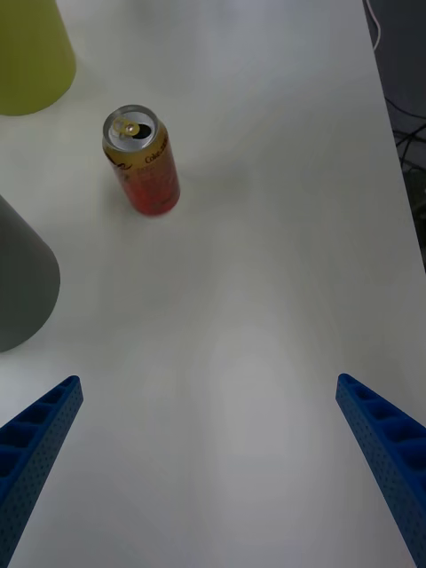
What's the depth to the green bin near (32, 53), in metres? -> 0.417 m.
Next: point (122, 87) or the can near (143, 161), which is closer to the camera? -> The can near (143, 161).
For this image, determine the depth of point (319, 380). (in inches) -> 14.5 in.
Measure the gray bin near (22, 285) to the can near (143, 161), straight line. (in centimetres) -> 16.8 cm.
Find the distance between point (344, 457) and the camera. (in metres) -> 0.348 m.
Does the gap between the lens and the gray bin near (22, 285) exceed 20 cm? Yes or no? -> Yes.
